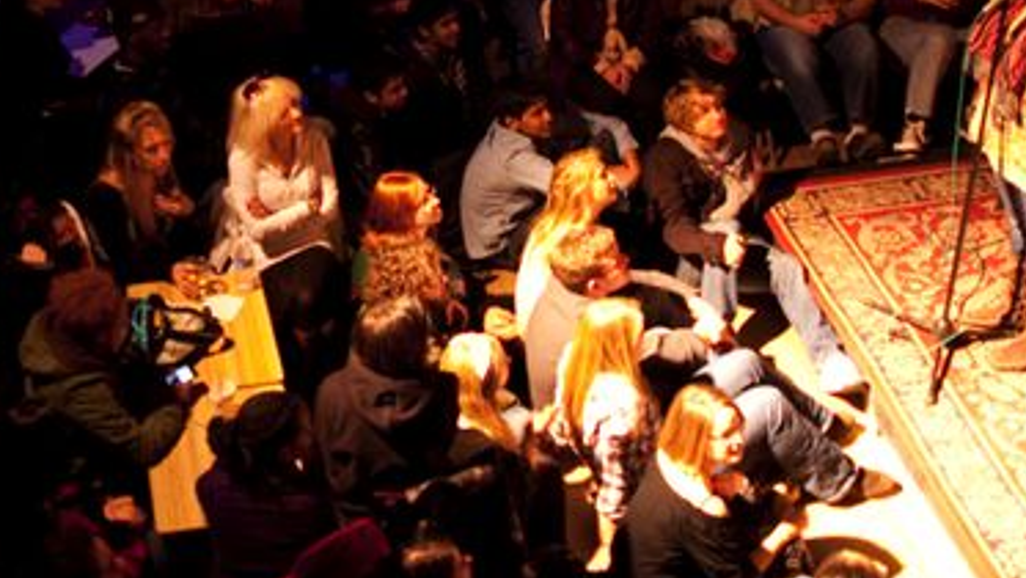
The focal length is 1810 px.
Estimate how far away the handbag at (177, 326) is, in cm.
609.8
